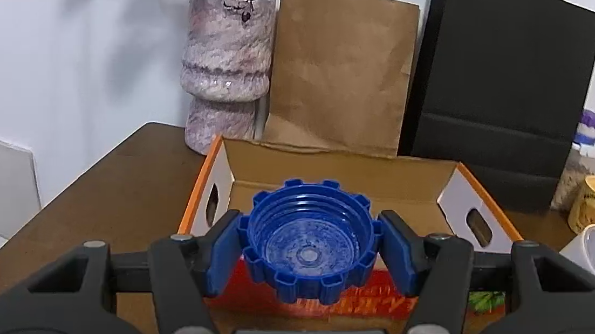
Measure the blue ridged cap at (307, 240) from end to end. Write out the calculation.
True size ≈ 4.9 cm
Edge pixels: (239, 237), (379, 245)
Apparent size = √((379 − 239)² + (245 − 237)²) = 140 px
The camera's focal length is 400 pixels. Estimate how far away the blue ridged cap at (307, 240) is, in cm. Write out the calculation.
Depth = focal length × true size ÷ apparent size = 400 × 4.9 ÷ 140 = 14.0 cm
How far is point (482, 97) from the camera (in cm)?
52.5
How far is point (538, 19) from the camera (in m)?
0.484
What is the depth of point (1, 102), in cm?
74.5
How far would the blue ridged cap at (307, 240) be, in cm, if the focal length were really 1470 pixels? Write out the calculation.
Depth = focal length × true size ÷ apparent size = 1470 × 4.9 ÷ 140 = 51.5 cm
